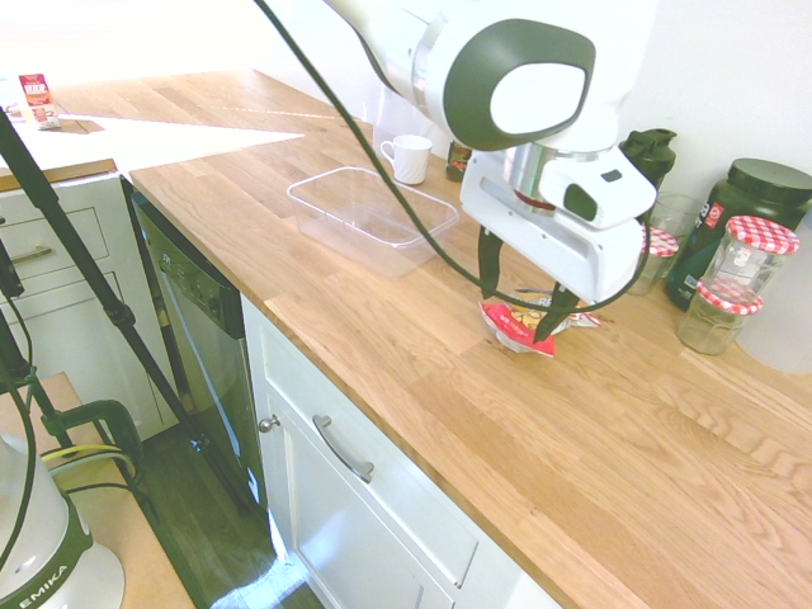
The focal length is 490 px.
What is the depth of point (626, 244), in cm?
40.3
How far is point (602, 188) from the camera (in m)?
0.390
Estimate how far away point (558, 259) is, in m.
0.458
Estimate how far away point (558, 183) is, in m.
0.403
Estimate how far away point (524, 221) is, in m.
0.478
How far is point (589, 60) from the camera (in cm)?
32.0
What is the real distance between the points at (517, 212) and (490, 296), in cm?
13.3
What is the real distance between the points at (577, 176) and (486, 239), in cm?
16.2
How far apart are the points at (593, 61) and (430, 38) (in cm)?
10.9
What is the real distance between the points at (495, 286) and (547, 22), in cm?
31.2
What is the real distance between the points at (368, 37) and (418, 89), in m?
0.066
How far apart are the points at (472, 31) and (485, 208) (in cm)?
22.3
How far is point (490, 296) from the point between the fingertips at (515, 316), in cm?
4.0
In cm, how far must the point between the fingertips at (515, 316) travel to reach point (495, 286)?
4.3
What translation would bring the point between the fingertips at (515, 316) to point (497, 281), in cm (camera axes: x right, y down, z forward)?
-1.9, -4.1, 0.9
